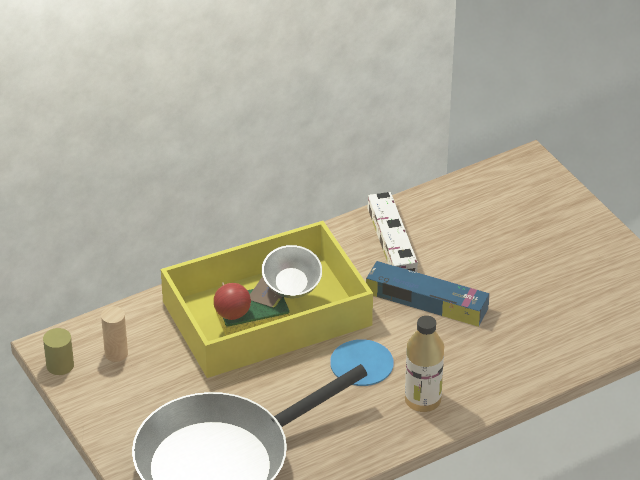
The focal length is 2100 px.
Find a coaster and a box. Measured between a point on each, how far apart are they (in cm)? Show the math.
Coaster: pixel (365, 356), depth: about 347.7 cm
Box: pixel (391, 231), depth: about 366.3 cm
Gap across the image: about 21.3 cm
Depth gap = 366.3 - 347.7 = 18.6 cm
Straight-line distance = sqrt(gap across the image^2 + depth gap^2) = sqrt(21.3^2 + 18.6^2) = 28.3 cm
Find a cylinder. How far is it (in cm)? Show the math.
Position in the image: (58, 351)
Edge pixels: (56, 328), (61, 374)
Span in pixels = sqrt((61 - 56)^2 + (374 - 328)^2) = 46 px
True span: about 7.6 cm
Distance = focal length * true span / span in pixels = 2100 * 7.6 / 46 = 347.0 cm
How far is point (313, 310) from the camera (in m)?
3.456
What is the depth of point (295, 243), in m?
3.618
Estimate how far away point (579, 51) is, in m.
5.526
